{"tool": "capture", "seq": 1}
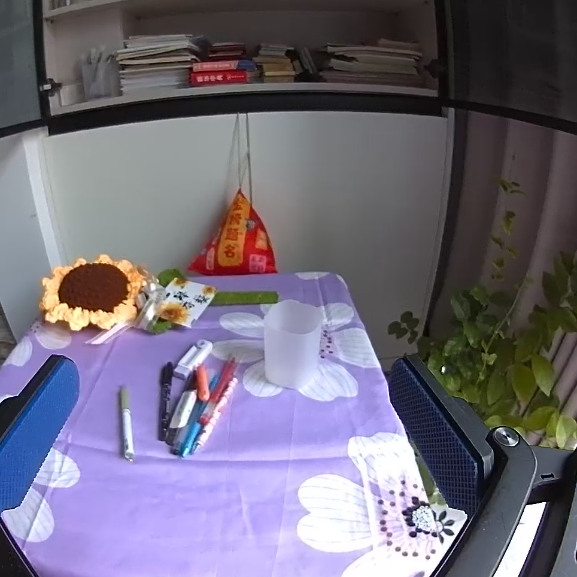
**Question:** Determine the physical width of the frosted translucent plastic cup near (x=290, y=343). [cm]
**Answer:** 7.1

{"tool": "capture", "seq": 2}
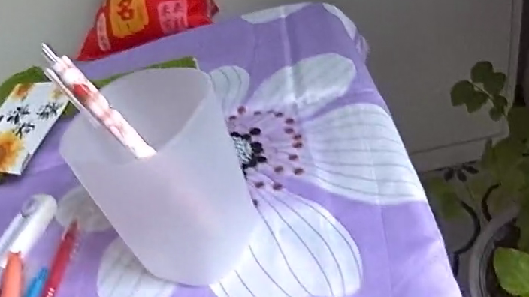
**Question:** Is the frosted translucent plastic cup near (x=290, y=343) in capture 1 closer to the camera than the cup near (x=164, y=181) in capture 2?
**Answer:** no

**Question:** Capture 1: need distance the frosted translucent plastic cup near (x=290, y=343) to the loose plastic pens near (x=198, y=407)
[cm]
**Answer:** 13.9

